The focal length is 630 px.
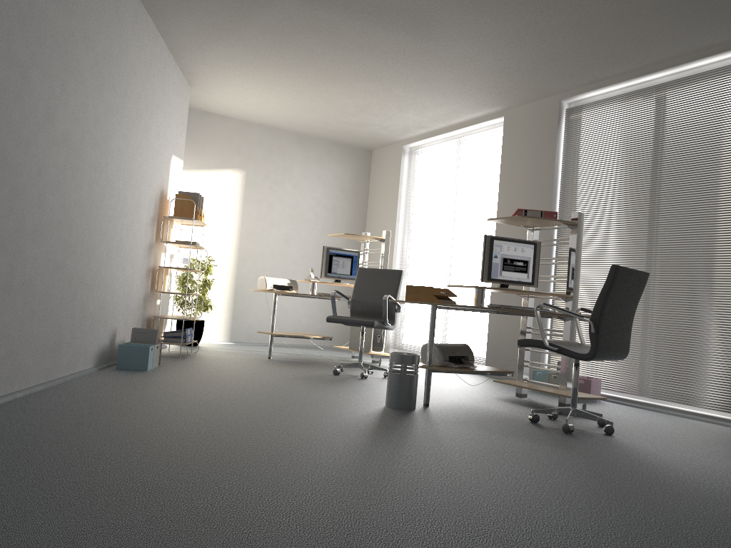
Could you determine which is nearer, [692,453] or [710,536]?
[710,536]

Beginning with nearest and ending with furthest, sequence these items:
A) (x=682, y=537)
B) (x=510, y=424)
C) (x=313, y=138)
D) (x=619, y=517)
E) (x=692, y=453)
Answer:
(x=682, y=537)
(x=619, y=517)
(x=692, y=453)
(x=510, y=424)
(x=313, y=138)

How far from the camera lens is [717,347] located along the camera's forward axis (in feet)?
16.2

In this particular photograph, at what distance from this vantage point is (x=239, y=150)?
333 inches

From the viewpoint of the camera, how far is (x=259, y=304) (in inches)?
339

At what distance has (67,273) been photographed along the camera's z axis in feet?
13.6

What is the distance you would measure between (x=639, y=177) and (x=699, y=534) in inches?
164

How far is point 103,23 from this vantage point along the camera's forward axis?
14.4 ft

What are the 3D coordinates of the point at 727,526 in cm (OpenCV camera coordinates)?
(130, 91, 228)

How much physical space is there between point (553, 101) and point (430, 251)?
2.47 metres

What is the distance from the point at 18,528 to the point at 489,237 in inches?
155

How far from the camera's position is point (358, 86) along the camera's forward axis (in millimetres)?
6779

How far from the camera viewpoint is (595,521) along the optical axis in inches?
86.8

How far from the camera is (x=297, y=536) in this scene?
5.99 ft

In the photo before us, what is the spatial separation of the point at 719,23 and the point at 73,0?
14.8ft

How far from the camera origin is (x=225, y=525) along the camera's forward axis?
1.87 meters

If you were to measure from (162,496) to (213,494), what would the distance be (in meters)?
0.17

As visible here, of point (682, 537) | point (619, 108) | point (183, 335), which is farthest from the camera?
point (183, 335)

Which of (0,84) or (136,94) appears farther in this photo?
(136,94)

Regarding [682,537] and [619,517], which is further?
[619,517]

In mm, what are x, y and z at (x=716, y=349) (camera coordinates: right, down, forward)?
(2742, 594, 4948)

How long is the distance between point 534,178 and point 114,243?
4.19 meters

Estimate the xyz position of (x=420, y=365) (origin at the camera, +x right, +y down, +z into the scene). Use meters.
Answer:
(0.39, 0.65, 4.50)
